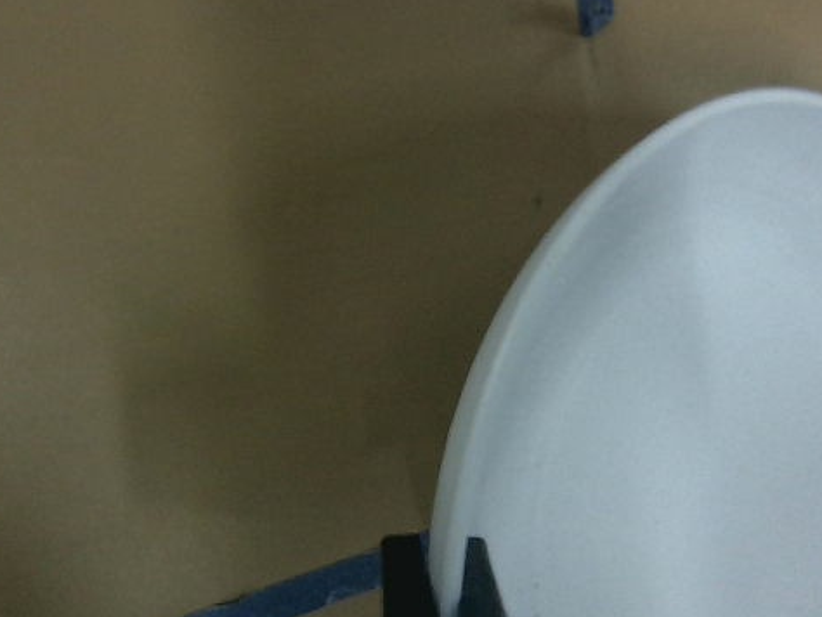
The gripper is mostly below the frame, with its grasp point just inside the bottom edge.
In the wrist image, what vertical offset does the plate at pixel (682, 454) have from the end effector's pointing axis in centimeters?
1.4 centimeters up.

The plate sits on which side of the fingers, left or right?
Right.

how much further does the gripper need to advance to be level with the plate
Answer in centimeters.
4.5 centimeters.

